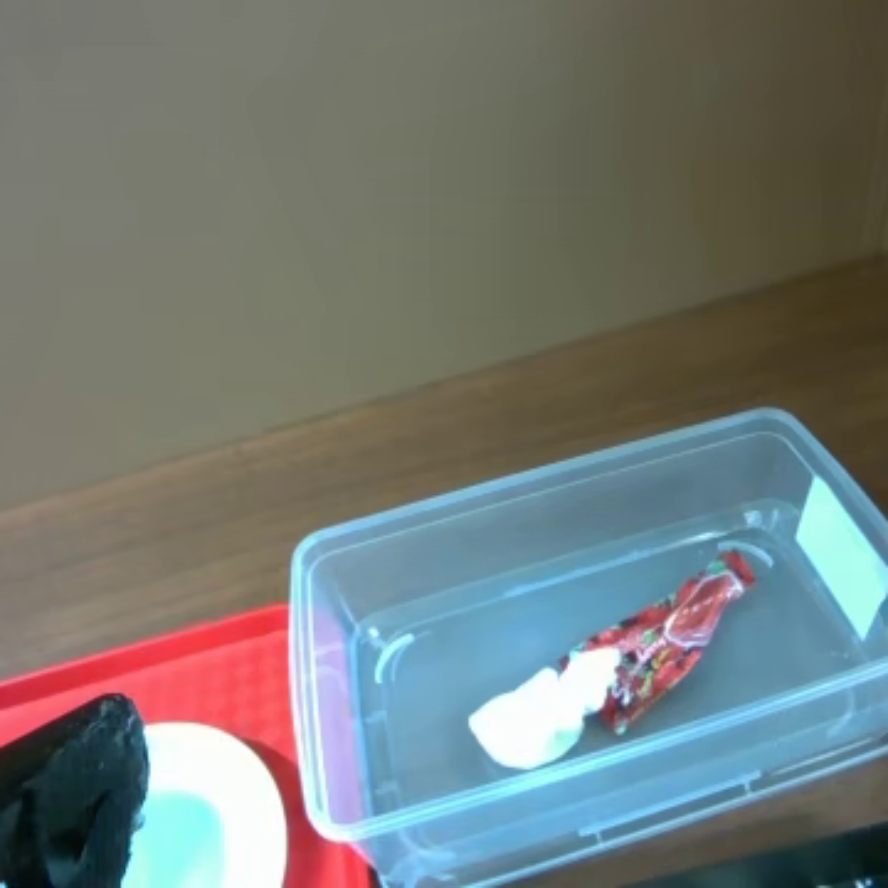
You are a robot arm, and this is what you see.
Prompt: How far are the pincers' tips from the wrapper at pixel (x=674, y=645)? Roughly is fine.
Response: Around 402 millimetres to the wrapper at pixel (x=674, y=645).

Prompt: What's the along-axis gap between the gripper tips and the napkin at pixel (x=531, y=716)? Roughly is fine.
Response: About 260 millimetres.

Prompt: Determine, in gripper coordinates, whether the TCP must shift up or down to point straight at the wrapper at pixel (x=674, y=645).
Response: You'd move down.

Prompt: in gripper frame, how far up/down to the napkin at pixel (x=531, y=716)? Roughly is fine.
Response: It's 244 millimetres down in the gripper's frame.

